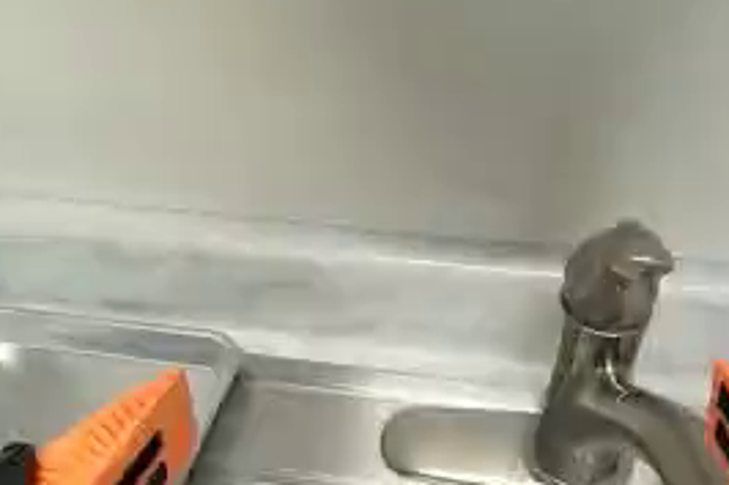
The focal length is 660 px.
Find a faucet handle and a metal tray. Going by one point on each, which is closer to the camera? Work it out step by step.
Faucet handle: pixel (618, 267), depth ~ 31.2 cm
Metal tray: pixel (9, 376), depth ~ 50.5 cm
Compare the depths: 31.2 < 50.5
Closer: faucet handle
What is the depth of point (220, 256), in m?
0.484
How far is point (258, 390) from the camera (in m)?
0.491
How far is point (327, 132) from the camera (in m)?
0.425
